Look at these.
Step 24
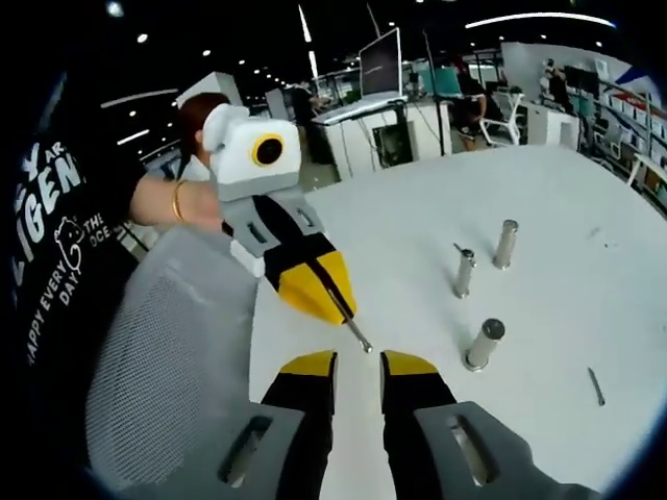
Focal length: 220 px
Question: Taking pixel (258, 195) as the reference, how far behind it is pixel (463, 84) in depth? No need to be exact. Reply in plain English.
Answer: by 1119 millimetres

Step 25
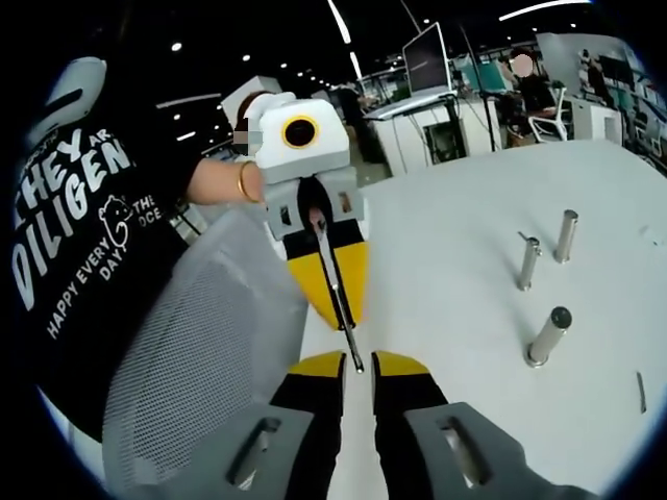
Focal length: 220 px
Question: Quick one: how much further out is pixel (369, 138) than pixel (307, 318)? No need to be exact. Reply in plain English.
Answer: Looks like 2780 millimetres.

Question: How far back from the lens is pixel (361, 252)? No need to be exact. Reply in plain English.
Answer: Looks like 131 millimetres.

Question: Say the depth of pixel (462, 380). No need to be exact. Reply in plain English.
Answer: It's roughly 148 millimetres from the lens.

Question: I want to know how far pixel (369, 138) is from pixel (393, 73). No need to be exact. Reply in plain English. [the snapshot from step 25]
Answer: Looks like 1914 millimetres.

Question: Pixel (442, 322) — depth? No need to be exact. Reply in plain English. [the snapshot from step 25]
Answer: About 202 millimetres from the camera.

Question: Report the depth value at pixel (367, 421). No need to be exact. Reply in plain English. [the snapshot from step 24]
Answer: The depth is 154 millimetres.

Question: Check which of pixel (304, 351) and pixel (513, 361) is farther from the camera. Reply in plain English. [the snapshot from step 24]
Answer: Pixel (304, 351) lies farther out.

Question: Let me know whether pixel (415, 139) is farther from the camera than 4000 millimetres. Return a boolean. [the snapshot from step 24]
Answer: false

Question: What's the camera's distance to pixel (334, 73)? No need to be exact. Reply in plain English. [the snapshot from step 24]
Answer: 3305 millimetres.

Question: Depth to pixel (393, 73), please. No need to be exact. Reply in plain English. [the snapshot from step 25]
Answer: That's 3233 millimetres.

